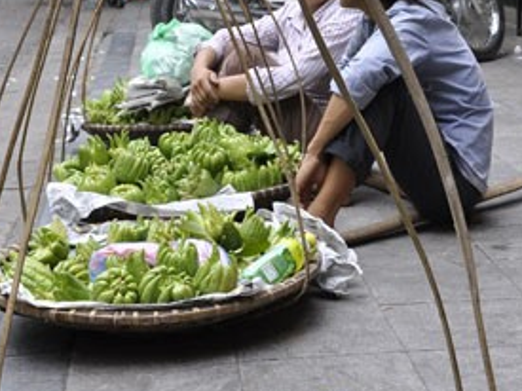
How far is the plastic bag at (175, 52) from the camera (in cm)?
589.5
